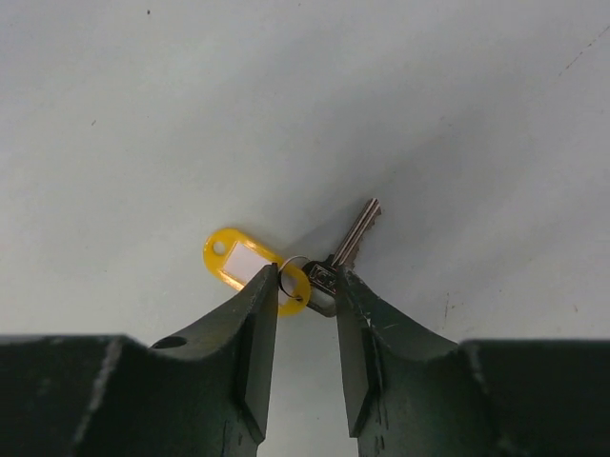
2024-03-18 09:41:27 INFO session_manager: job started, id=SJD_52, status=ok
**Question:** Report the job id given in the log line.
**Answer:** The job id is SJD_52.

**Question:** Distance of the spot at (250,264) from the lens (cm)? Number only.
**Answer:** 15.1

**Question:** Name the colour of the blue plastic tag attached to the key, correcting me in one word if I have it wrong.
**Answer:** Yellow

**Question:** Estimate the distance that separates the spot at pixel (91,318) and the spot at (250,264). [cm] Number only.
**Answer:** 7.4

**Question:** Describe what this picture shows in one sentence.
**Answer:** A key with a black head and a yellow tag lies on a plain pale grey surface, with the dark fingers of a gripper reaching in from the bottom of the view.

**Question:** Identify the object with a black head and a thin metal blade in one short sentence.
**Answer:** It is a key.

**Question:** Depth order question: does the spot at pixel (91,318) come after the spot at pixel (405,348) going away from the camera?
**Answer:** Yes.

